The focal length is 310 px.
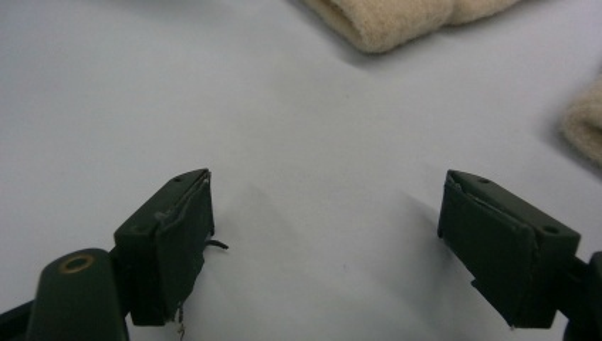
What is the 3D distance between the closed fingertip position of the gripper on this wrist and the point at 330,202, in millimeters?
7

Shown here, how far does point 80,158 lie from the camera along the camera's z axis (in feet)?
0.40

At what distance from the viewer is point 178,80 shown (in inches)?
5.63

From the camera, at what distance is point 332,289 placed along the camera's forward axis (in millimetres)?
102

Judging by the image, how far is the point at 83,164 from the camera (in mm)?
122

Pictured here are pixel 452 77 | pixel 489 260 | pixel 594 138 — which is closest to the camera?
pixel 489 260

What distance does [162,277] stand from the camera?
0.200 feet

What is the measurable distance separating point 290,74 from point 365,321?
0.11m

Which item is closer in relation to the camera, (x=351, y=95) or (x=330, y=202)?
(x=330, y=202)

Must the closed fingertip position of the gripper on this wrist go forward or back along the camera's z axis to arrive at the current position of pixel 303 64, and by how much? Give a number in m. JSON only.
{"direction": "forward", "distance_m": 0.036}

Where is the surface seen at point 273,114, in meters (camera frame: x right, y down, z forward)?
(-0.012, -0.024, 0.135)

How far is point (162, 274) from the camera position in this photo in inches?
2.41

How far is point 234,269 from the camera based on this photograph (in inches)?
4.12

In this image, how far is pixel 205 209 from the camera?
8.6cm

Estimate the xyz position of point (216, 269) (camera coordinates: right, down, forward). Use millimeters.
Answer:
(-28, 34, 104)

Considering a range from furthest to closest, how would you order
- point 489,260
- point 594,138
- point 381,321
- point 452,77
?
point 452,77 → point 594,138 → point 381,321 → point 489,260

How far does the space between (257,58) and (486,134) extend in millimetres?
109

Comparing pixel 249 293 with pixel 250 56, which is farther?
pixel 250 56

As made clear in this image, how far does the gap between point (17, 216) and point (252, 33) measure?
0.414 ft

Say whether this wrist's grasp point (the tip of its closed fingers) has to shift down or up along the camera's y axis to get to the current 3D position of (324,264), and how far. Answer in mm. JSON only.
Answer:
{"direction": "down", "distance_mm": 26}

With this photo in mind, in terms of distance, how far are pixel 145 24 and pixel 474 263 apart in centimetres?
18.1

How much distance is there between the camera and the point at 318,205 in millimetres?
116

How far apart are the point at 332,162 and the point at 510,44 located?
119 millimetres

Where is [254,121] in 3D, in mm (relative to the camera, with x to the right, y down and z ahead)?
(-20, -21, 133)

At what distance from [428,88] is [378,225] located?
72 millimetres

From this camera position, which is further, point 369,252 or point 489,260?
point 369,252

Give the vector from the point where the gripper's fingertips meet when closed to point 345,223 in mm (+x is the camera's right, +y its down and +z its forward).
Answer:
(8, 13, 0)
